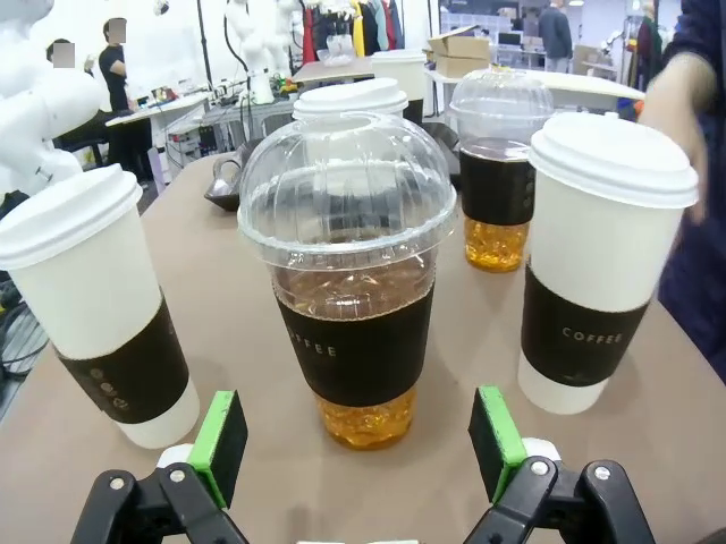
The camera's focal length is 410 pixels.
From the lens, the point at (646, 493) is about 175 mm away.
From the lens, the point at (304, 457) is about 226 mm away.
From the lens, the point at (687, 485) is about 170 mm away.
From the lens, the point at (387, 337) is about 166 mm away.
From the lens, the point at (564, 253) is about 178 mm away.
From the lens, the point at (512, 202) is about 318 mm away.
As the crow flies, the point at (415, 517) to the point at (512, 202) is 247 mm.
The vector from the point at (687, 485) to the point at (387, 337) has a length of 212 mm.
